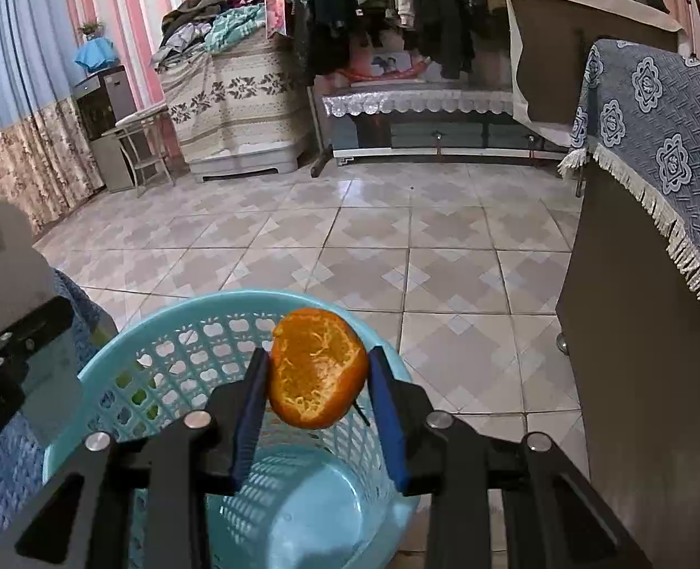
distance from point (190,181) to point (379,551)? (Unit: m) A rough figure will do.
2.4
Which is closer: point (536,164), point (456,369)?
point (456,369)
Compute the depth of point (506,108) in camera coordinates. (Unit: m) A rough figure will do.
1.4
